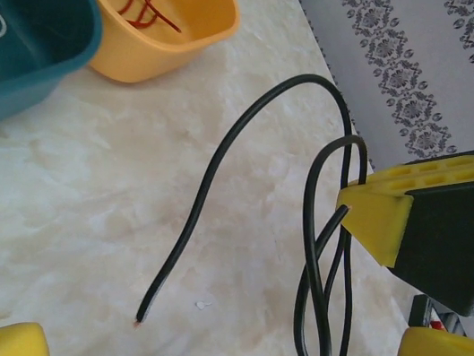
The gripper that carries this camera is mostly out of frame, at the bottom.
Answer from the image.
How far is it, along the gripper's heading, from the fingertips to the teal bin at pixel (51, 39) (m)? 0.198 metres
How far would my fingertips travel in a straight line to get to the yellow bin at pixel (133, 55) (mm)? 226 millimetres
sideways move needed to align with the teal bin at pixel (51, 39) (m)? 0.118 metres to the left
